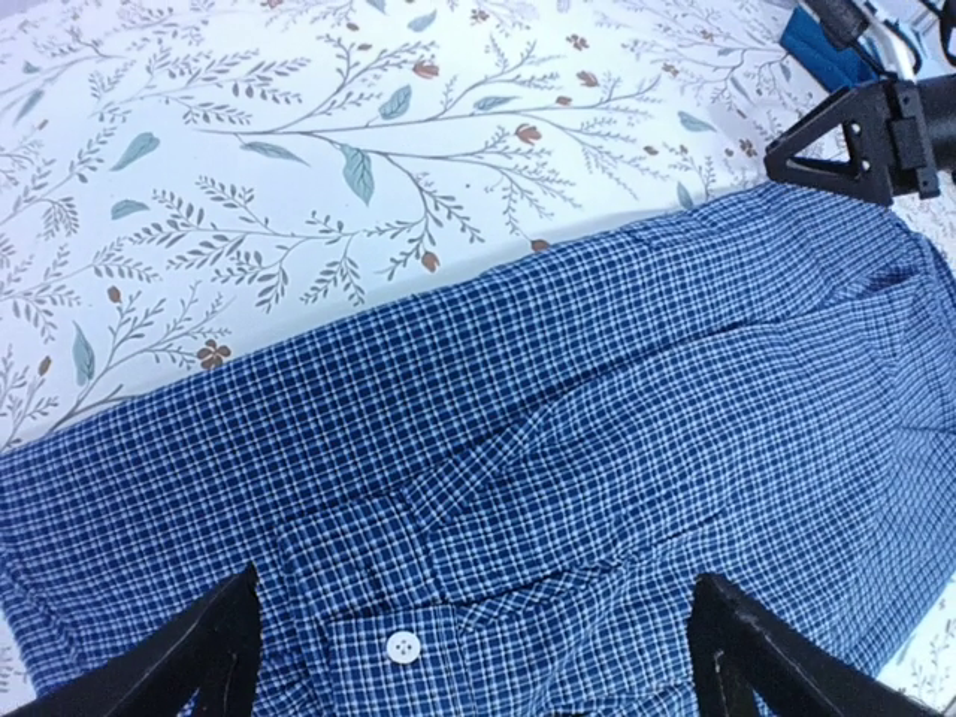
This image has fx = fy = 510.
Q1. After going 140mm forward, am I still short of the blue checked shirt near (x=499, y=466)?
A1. No

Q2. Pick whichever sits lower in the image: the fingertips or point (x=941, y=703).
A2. Point (x=941, y=703)

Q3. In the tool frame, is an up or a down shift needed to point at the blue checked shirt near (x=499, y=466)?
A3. Down

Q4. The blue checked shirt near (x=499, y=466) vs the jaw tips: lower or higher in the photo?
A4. Higher

